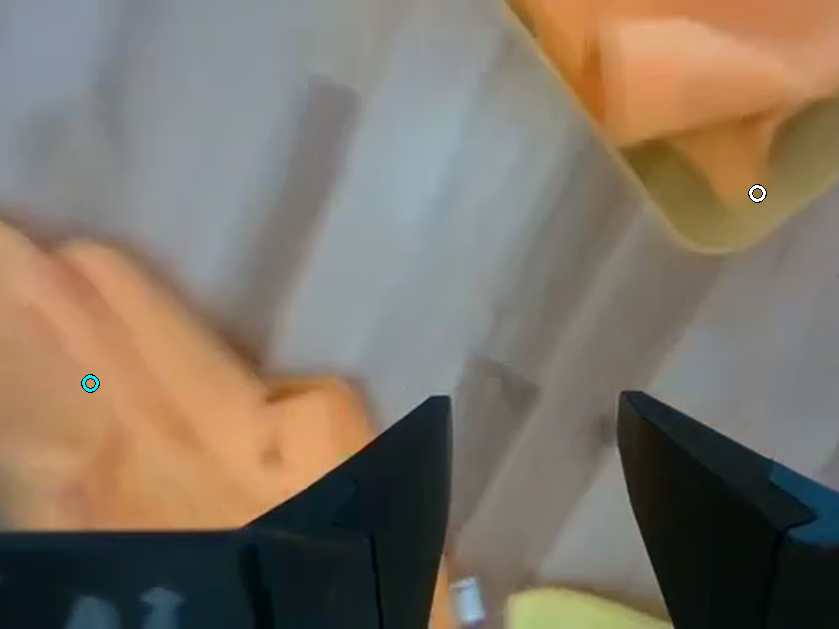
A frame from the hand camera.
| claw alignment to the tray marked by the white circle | 11 cm to the right; 2 cm up |
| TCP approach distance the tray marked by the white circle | 15 cm |
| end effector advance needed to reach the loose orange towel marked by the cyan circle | 16 cm |
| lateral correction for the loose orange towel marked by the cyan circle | 21 cm to the left |
